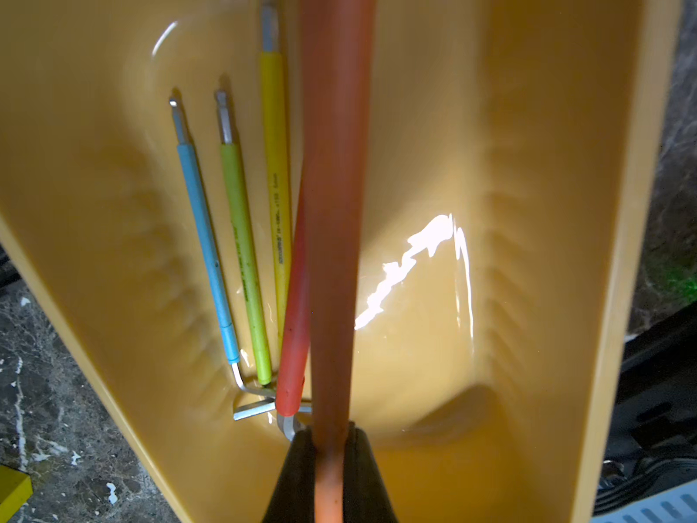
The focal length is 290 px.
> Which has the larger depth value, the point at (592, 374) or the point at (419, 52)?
The point at (419, 52).
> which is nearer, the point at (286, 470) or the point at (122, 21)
The point at (286, 470).
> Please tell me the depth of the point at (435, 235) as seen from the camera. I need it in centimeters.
13.4 cm.
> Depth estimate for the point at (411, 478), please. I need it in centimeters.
15.9 cm.
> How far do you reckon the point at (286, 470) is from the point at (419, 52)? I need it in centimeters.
13.0 cm.
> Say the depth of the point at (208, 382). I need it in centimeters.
14.4 cm.
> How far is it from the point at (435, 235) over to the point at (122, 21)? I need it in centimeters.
14.6 cm.
